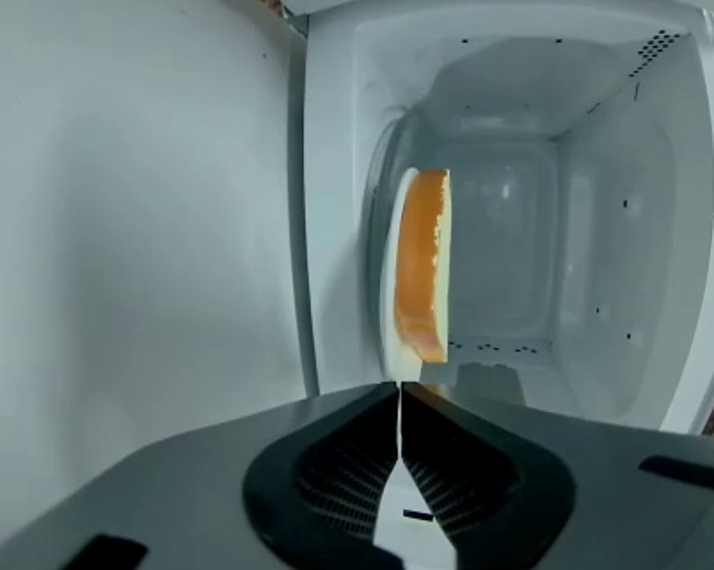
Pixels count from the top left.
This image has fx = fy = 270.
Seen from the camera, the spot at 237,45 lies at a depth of 10 cm.
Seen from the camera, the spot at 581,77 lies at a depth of 12 cm.
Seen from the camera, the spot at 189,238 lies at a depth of 10 cm.
